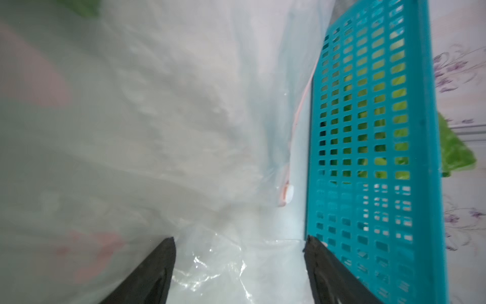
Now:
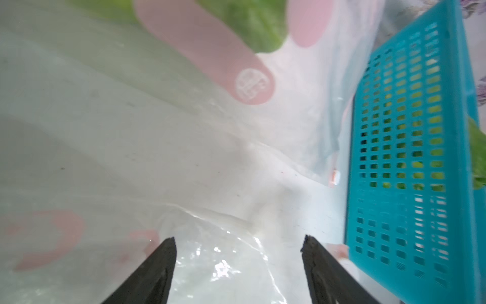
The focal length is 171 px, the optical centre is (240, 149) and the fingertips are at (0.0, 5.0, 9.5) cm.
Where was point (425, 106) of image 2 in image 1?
[388, 90]
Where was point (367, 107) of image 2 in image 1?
[326, 91]
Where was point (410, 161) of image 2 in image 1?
[373, 157]
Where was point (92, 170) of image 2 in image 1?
out of view
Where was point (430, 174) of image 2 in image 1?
[394, 173]
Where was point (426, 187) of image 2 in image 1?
[390, 185]
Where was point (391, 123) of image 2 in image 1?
[352, 110]
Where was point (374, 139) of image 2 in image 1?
[334, 130]
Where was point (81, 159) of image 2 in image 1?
out of view
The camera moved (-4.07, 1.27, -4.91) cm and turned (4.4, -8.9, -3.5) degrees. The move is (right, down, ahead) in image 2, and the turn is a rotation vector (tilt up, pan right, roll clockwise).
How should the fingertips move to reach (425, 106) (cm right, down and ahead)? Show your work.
Match in image 1: (388, 90)
Lens distortion: small
Corrected for the turn = (388, 90) rotated by (-4.4, 8.9, 3.5) degrees = (441, 107)
Disparity in x = 441 − 425 = 16 px
Pixels from centre = 441 − 240 = 201 px
Depth = (focal length × move right − pixels from centre × move ahead) / disparity = (171 × (-4.07) − 201 × (-4.91)) / 16 = (-695.97 − (-986.91)) / 16 = 290.94 / 16 = 18.2 cm
Right of the camera ≈ 19.8 cm
Down from the camera ≈ -4.3 cm
Offset = (right, down, depth) − fingertips = (19.8, -4.3, 18.2) − (0.0, 5.0, 9.5) = (19.8, -9.3, 8.7) cm
Would the fingertips close on that exact spot? no
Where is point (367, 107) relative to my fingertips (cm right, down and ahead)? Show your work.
Match in image 1: (326, 91)
Lens distortion: small
Corrected for the turn = (326, 91) rotated by (-4.4, 8.9, 3.5) degrees = (363, 107)
Disparity in x = 363 − 367 = -4 px, too small to triangulate
Depth by eye ≈ 23.7 cm
Right of the camera ≈ 17.7 cm
Down from the camera ≈ -5.6 cm
Offset = (right, down, depth) − fingertips = (17.7, -5.6, 23.7) − (0.0, 5.0, 9.5) = (17.7, -10.6, 14.2) cm
Would the fingertips close on that exact spot? no
